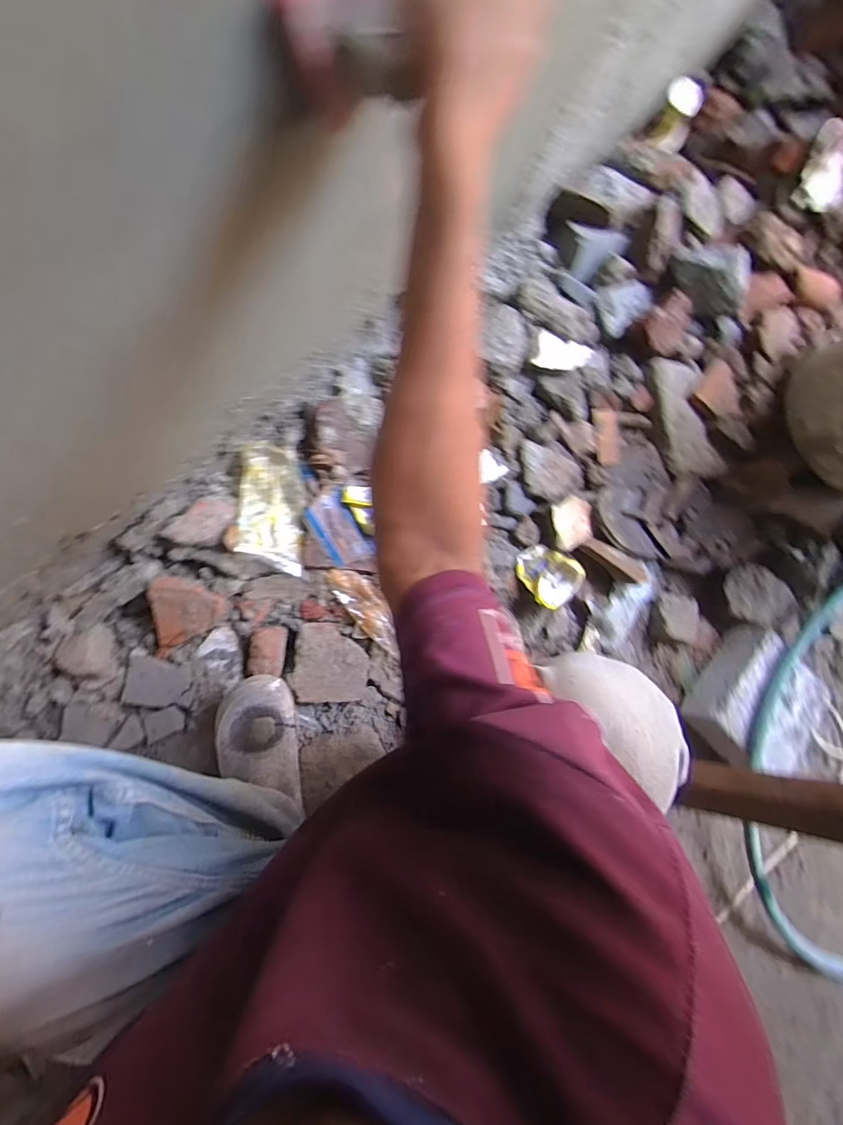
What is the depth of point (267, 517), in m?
0.631
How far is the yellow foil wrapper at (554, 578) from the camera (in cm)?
73.1
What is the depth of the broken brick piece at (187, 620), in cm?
62.4
